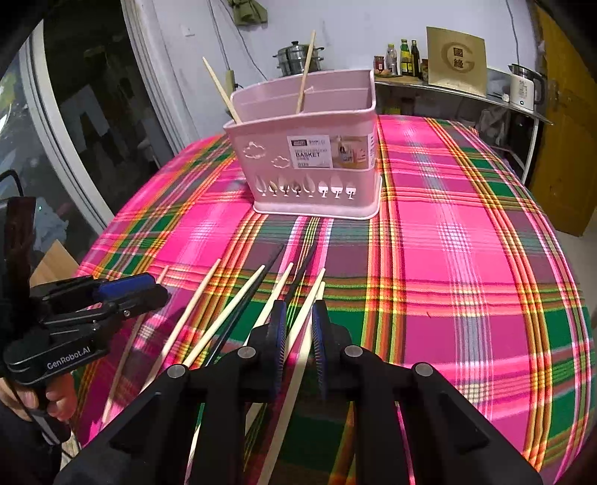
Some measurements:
[request] what depth is the point at 455,295 at
[cm]
[reply] 14.4
[request] Give me the range from the camera to the point at 216,60. [cm]
[reply] 92.1
[request] Could you check if the point at 127,143 is closer to the camera than 100 centimetres? Yes or no?
[reply] no
[request] Of the two, the point at 337,170 and the point at 284,444, which one is farther back?
[reply] point at 337,170
